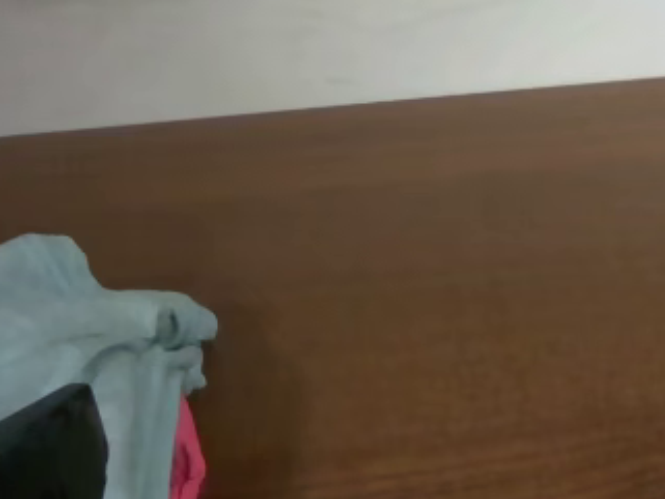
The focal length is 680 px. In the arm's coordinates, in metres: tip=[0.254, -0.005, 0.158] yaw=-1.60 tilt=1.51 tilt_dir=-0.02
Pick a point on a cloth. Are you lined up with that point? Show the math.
Cloth: at (187, 464)
Where the gripper would land if lowered straight down: below the picture
Offset right in the picture ≈ -0.101 m
Offset up in the picture ≈ 0.100 m
Picture right, in the arm's axes = (cos(yaw), sin(yaw)) = (cos(-1.60), sin(-1.60)) = (-0.029, -1.000)
Picture up, in the arm's axes = (-sin(yaw), cos(yaw)) = (1.000, -0.029)
Move = offset right · picture right + offset up · picture up = -0.101 · (-0.029, -1.000) + 0.100 · (1.000, -0.029) = (0.103, 0.098) m
Target = tip + move = (0.254, -0.005) + (0.103, 0.098) = (0.357, 0.093) m
Distance to move = √(0.103² + 0.098²) = 0.142 m
Lined up (within 0.02 m)? 0.142 ≥ 0.02, so no
